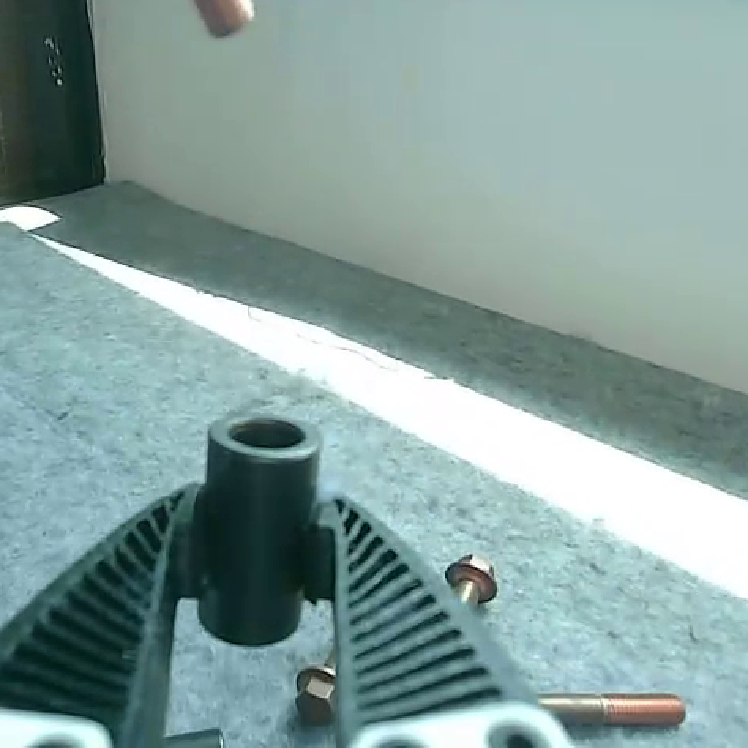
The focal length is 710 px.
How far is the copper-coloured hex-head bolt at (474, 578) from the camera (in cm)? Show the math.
Real span: about 1.9 cm
Opposite edges: (460, 559), (490, 600)
Span in the image = sqrt((490 - 460)^2 + (600 - 559)^2) = 51 px
Distance = focal length * real span / span in the image = 710 * 1.9 / 51 = 26.5 cm
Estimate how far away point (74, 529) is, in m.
0.314
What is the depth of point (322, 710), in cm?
23.4
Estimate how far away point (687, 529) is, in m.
0.325
